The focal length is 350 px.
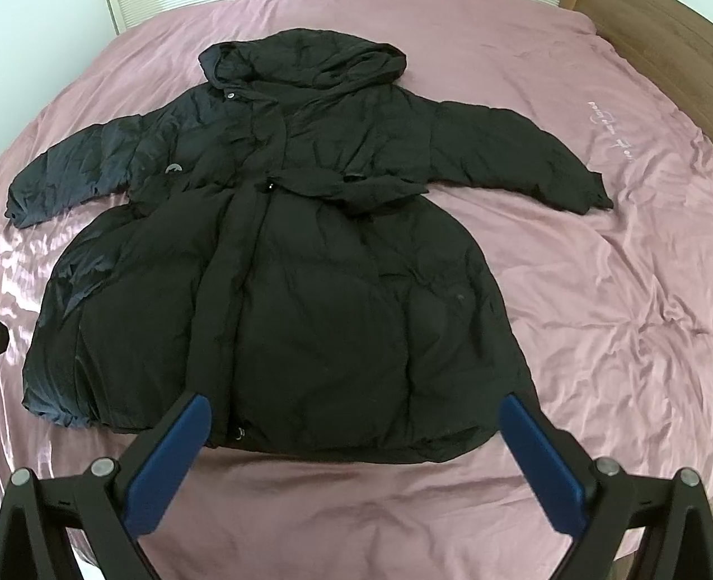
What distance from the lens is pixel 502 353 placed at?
29.0 centimetres

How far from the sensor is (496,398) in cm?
26.7

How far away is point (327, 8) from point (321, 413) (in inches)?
45.54

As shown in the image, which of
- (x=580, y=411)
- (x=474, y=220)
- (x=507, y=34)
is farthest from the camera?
(x=507, y=34)

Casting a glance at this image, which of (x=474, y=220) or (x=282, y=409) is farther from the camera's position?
(x=474, y=220)

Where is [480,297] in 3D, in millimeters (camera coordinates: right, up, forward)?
(128, -8, 340)

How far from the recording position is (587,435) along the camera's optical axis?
1.019ft

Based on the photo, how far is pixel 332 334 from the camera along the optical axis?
0.30 metres

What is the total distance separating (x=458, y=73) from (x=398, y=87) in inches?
9.07

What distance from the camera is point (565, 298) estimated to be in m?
0.39

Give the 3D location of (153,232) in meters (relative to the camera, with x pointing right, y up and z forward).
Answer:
(-0.227, 0.065, 0.335)

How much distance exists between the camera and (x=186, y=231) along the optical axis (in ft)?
1.11

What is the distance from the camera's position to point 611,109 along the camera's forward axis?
554 mm

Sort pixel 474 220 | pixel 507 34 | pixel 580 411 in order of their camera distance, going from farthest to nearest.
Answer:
pixel 507 34 > pixel 474 220 > pixel 580 411

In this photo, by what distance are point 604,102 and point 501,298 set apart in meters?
0.67

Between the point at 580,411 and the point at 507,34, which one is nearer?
the point at 580,411

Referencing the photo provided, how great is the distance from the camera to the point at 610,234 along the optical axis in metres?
0.43

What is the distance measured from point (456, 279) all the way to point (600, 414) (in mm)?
252

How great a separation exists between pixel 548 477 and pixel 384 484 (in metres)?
0.26

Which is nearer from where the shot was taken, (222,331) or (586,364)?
(222,331)

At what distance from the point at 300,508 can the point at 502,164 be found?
49.7 centimetres

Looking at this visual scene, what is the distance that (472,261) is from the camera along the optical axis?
36.7 cm

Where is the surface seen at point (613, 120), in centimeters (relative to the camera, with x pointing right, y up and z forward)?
(57.6, 38.1, 54.0)
